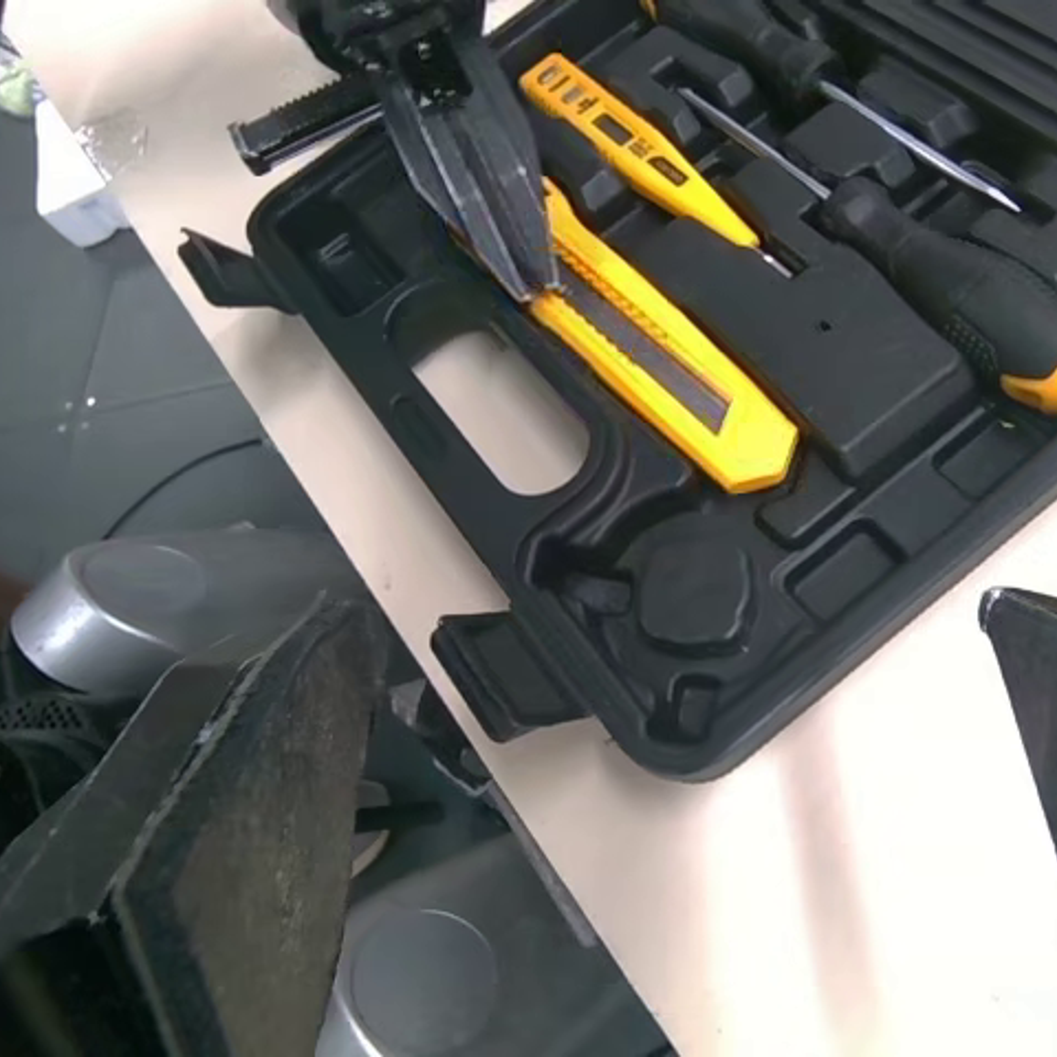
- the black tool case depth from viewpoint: 0.200m
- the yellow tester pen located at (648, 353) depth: 0.231m
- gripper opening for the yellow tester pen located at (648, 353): 0.028m
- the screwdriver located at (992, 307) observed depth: 0.203m
